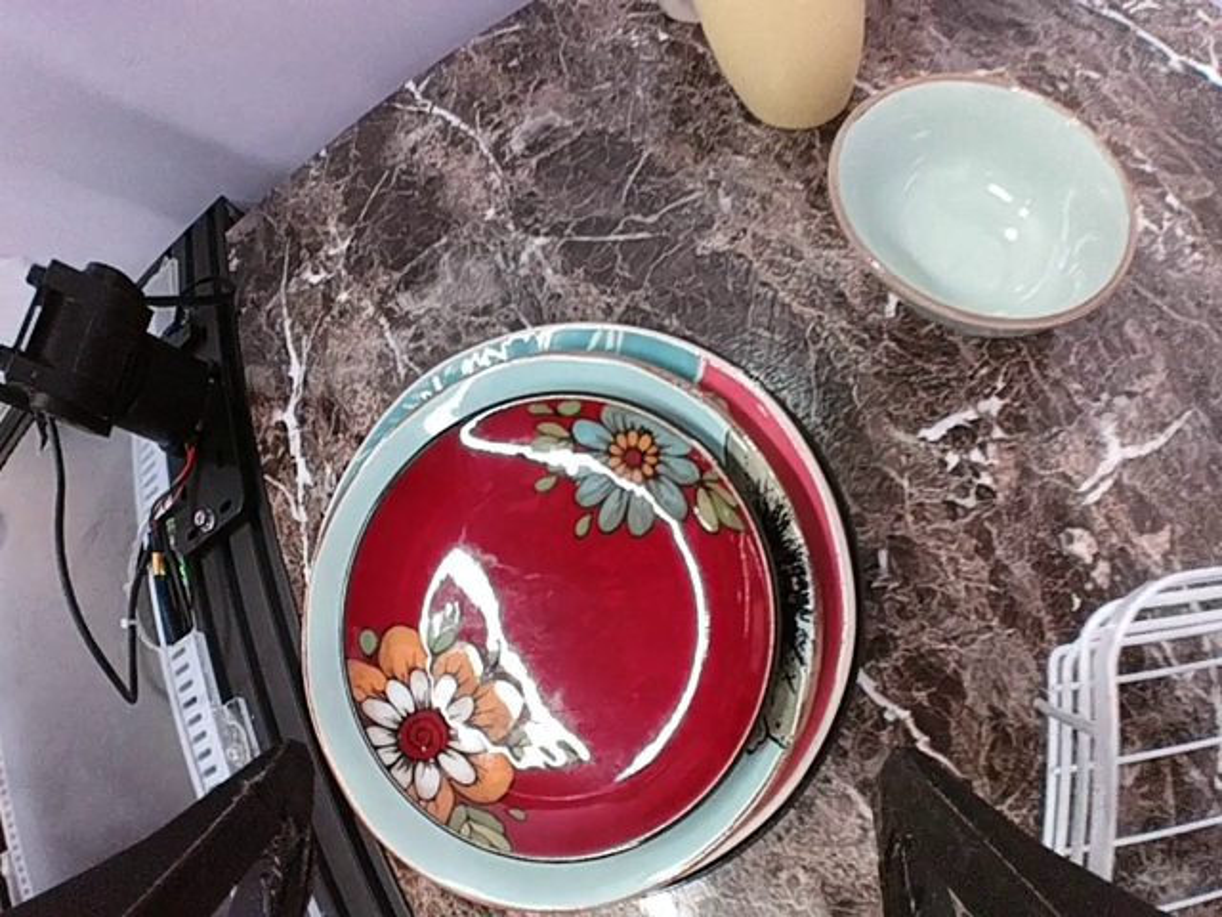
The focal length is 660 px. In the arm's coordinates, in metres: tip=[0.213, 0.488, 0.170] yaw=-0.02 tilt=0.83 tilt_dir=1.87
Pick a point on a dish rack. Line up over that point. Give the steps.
Dish rack: pixel (1148, 650)
Where the gripper would land: (702, 734)
Error right in the image ≈ 0.172 m
Error up in the image ≈ 0.008 m
Image right, in the arm's axes = (cos(yaw), sin(yaw)) = (cos(-0.02), sin(-0.02)) = (1.000, -0.020)
Image up, in the arm's axes = (-sin(yaw), cos(yaw)) = (0.020, 1.000)
Move = error right × image right + error up × image up = 0.172 × (1.000, -0.020) + 0.008 × (0.020, 1.000) = (0.172, 0.005) m
Goal = tip + move = (0.213, 0.488) + (0.172, 0.005) = (0.385, 0.493) m
Length of the move = √(0.172² + 0.005²) = 0.172 m
Already lined up (within 0.02 m)? 0.172 ≥ 0.02, so no
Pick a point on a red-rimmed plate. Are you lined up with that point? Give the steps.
Red-rimmed plate: pixel (562, 629)
Where the gripper would land: (702, 734)
Error right in the image ≈ -0.049 m
Error up in the image ≈ 0.035 m
Image right, in the arm's axes = (cos(yaw), sin(yaw)) = (cos(-0.02), sin(-0.02)) = (1.000, -0.020)
Image up, in the arm's axes = (-sin(yaw), cos(yaw)) = (0.020, 1.000)
Move = error right × image right + error up × image up = -0.049 × (1.000, -0.020) + 0.035 × (0.020, 1.000) = (-0.048, 0.036) m
Goal = tip + move = (0.213, 0.488) + (-0.048, 0.036) = (0.165, 0.524) m
Length of the move = √((-0.048)² + 0.036²) = 0.060 m
Lined up (within 0.02 m)? 0.060 ≥ 0.02, so no
